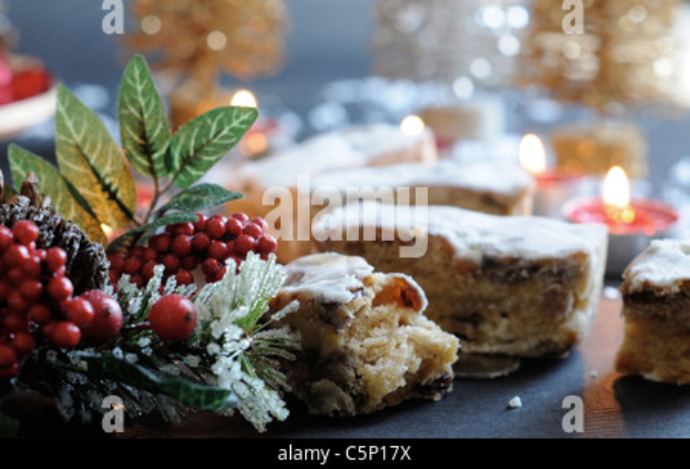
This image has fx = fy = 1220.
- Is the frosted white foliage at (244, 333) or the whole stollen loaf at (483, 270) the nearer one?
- The frosted white foliage is nearer the lens.
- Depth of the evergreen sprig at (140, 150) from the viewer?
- Roughly 36.2 cm from the viewpoint.
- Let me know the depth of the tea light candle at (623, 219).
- About 47.8 cm.
